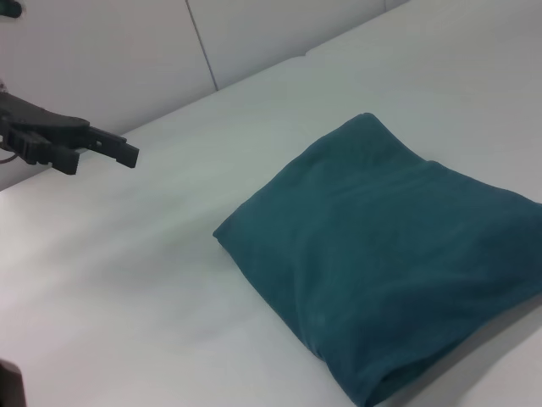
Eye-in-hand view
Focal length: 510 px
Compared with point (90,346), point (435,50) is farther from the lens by 347 millimetres.
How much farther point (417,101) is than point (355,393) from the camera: 351 millimetres.
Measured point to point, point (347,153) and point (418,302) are 231 millimetres apart.
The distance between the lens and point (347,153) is 541 millimetres.
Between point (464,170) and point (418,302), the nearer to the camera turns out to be point (418,302).
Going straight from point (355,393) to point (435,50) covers 627 millimetres.
